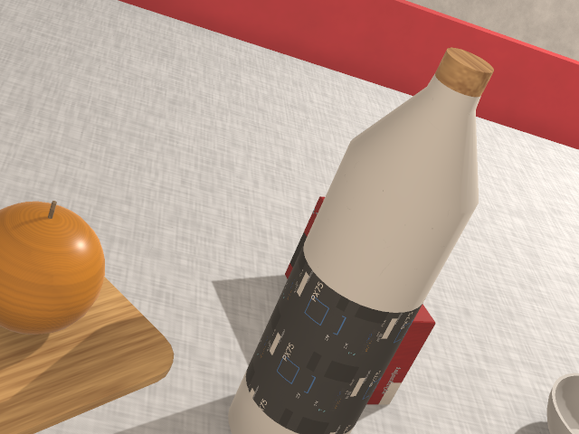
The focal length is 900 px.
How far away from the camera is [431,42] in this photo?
4.424 ft

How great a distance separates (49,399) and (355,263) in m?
0.20

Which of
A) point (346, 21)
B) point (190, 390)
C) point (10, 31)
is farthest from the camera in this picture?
point (346, 21)

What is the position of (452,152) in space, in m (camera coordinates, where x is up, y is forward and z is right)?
(0.038, 0.525, 0.095)

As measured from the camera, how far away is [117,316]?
54.0 centimetres

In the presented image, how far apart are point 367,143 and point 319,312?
113 mm

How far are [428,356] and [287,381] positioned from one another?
25.5 centimetres

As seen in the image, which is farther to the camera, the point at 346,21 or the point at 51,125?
the point at 346,21

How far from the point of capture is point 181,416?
64.7cm

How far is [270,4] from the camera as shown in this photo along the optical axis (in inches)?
51.15

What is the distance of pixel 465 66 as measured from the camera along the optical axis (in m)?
0.51

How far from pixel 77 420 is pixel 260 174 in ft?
1.46

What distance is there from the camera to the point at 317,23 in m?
1.32

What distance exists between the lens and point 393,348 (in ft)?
1.95

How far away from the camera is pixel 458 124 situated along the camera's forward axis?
524 millimetres

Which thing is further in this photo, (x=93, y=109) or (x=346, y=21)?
(x=346, y=21)

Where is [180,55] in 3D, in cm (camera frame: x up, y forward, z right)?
(21.4, 119.5, -14.4)
